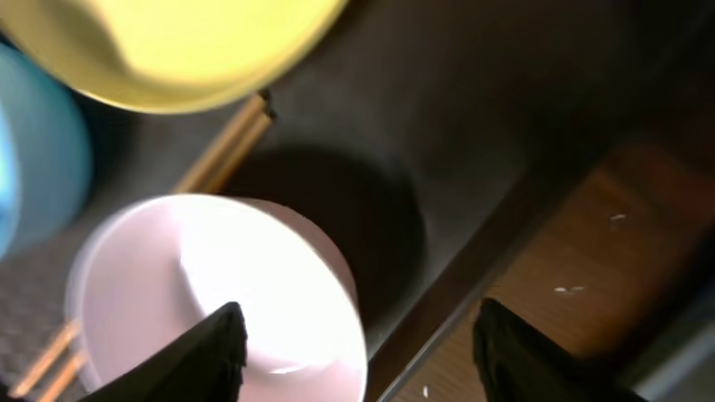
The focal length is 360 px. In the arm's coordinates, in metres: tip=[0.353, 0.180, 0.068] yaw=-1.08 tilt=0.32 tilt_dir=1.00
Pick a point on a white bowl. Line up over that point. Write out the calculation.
White bowl: pixel (187, 252)
Going straight down, the gripper lands at: (380, 251)
Offset right in the image: about -0.094 m
Offset up in the image: about -0.004 m
Image right, in the arm's axes = (cos(yaw), sin(yaw)) = (cos(-1.08), sin(-1.08)) = (0.471, -0.882)
Image up, in the arm's axes = (-sin(yaw), cos(yaw)) = (0.882, 0.471)
Move = offset right * image right + offset up * image up = -0.094 * (0.471, -0.882) + (-0.004) * (0.882, 0.471) = (-0.048, 0.081) m
Goal = tip + move = (0.353, 0.180) + (-0.048, 0.081) = (0.305, 0.261) m
Length of the move = sqrt((-0.048)^2 + 0.081^2) = 0.094 m
Already lined up (within 0.02 m)? 0.094 >= 0.02, so no
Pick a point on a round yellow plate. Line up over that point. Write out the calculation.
Round yellow plate: pixel (160, 56)
Going straight down, the gripper lands at: (380, 251)
Offset right in the image: about -0.101 m
Offset up in the image: about 0.088 m
Image right, in the arm's axes = (cos(yaw), sin(yaw)) = (cos(-1.08), sin(-1.08)) = (0.471, -0.882)
Image up, in the arm's axes = (-sin(yaw), cos(yaw)) = (0.882, 0.471)
Move = offset right * image right + offset up * image up = -0.101 * (0.471, -0.882) + 0.088 * (0.882, 0.471) = (0.030, 0.131) m
Goal = tip + move = (0.353, 0.180) + (0.030, 0.131) = (0.383, 0.311) m
Length of the move = sqrt(0.030^2 + 0.131^2) = 0.134 m
Already lined up (within 0.02 m)? 0.134 >= 0.02, so no
